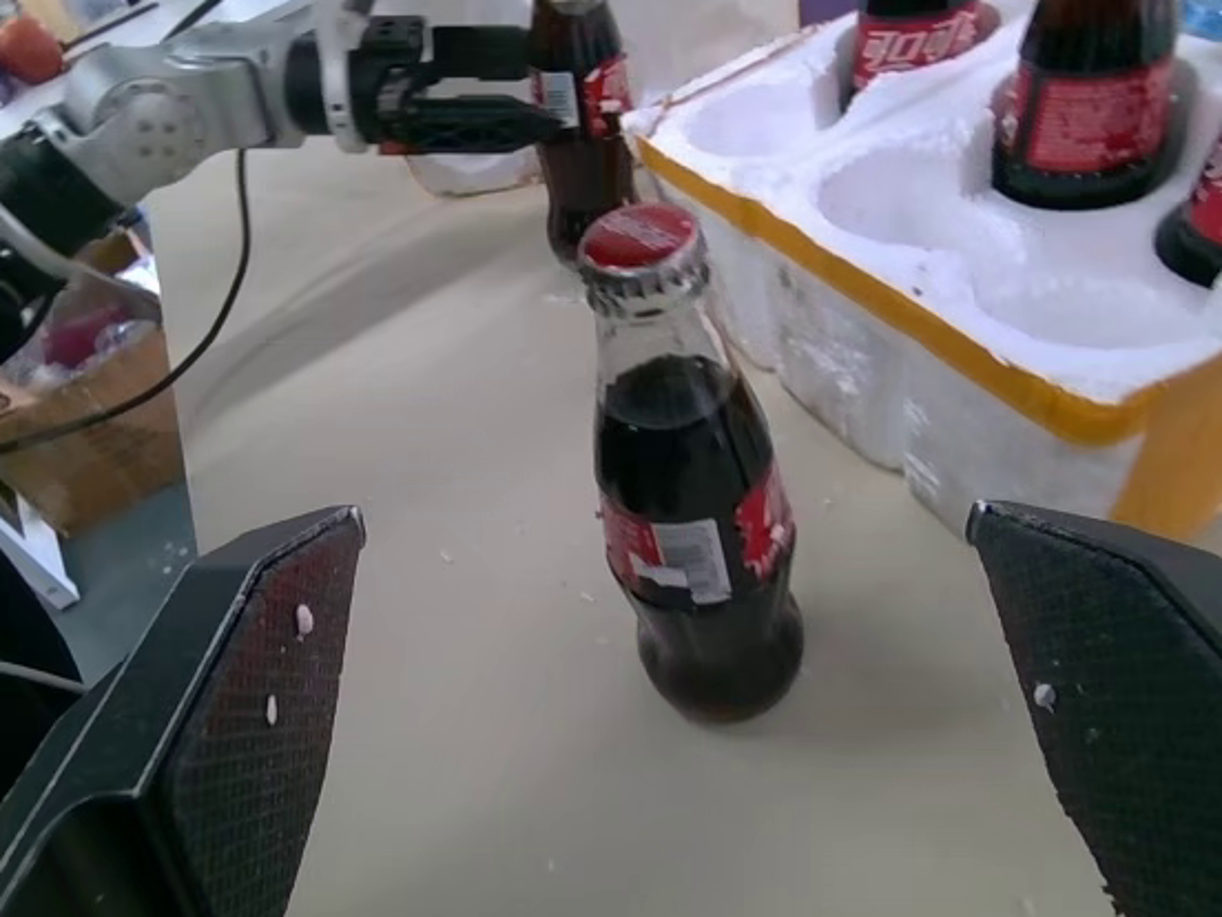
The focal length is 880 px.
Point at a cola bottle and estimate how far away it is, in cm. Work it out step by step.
Position in the image: (698, 523)
Edges: (601, 486), (769, 439)
Size in the image = √((769 − 601)² + (486 − 439)²) = 174 px
Physical size ≈ 4.6 cm
Depth = focal length × physical size ÷ size in the image = 880 × 4.6 ÷ 174 = 23.3 cm
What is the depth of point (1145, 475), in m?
0.241
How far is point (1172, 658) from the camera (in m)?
0.067
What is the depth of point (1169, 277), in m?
0.283
